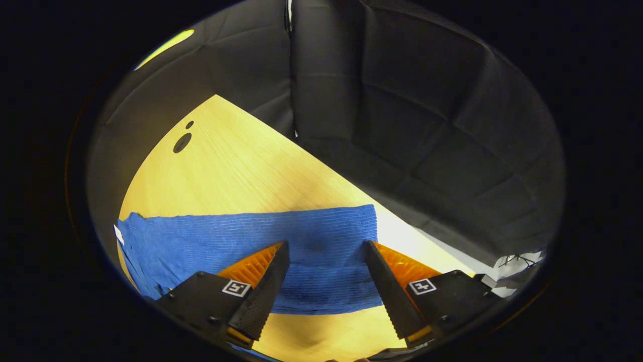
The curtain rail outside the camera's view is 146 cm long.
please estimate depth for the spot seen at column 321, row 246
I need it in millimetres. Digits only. 151
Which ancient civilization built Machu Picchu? The Inca
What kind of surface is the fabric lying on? It is lying on a light yellowish, wood-like tabletop.
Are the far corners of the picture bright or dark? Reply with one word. Dark
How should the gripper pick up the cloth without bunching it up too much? Pinch it gently near an edge or corner and lift slowly so it stays fairly flat.
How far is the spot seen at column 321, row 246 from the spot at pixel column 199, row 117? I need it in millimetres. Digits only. 407
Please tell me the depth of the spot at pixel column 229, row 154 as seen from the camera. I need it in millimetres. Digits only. 211
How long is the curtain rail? 146 cm
